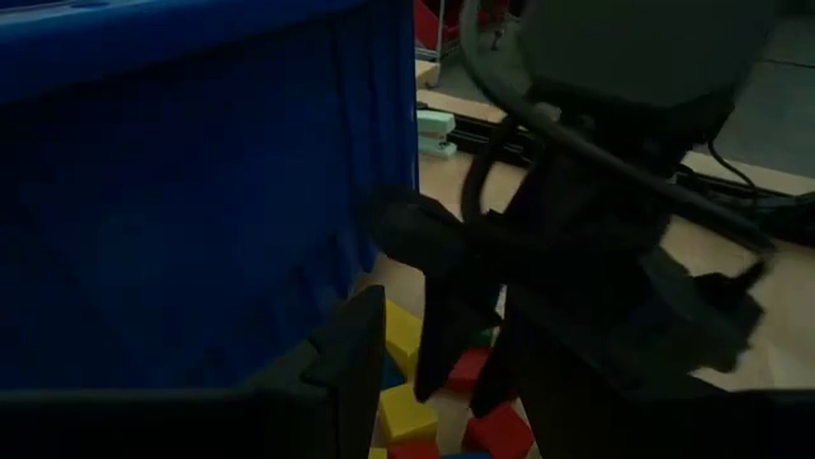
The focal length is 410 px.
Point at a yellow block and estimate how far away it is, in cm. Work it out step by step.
Location: (403, 324)
Endpoints: (403, 309), (403, 372)
Size in pixels = 372 − 309 = 63 px
True size ≈ 4.5 cm
Depth = focal length × true size ÷ size in pixels = 410 × 4.5 ÷ 63 = 29.3 cm
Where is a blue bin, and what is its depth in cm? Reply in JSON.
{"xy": [208, 120], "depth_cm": 15.2}
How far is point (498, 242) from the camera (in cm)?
16.9
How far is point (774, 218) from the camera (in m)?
0.441
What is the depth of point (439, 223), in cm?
15.6
